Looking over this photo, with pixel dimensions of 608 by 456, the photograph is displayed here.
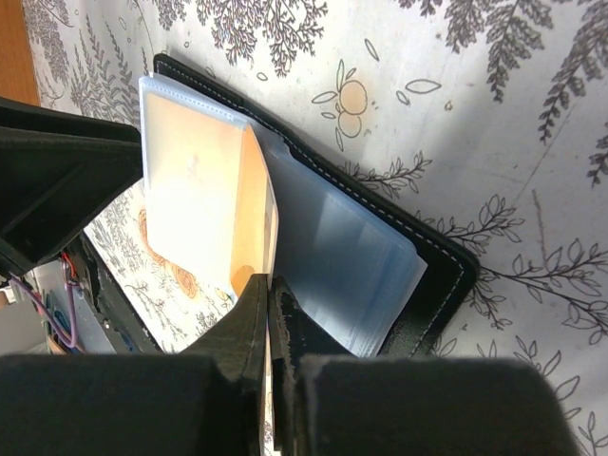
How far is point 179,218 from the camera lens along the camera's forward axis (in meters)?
0.18

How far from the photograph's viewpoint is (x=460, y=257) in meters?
0.11

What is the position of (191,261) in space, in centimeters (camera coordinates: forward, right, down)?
(18.9, -5.3, 1.6)

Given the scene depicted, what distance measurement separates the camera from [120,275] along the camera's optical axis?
1.165ft

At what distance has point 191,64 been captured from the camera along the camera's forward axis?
17.3 centimetres

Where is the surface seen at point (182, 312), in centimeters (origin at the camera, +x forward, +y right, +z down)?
(27.1, -8.2, 5.7)

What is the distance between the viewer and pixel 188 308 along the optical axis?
26.1 centimetres

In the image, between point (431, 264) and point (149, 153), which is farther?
point (149, 153)

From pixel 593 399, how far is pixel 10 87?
44.7 centimetres

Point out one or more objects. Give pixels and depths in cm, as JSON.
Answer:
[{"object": "tan credit card", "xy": [256, 209], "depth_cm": 14.3}]

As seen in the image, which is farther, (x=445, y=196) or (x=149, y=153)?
(x=149, y=153)

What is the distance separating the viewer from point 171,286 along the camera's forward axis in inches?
10.69

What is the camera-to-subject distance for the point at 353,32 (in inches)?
4.46

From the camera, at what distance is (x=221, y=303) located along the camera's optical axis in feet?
0.73

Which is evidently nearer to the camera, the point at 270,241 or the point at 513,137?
the point at 513,137

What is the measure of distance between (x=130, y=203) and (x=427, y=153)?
0.23 m

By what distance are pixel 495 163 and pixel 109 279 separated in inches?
14.65
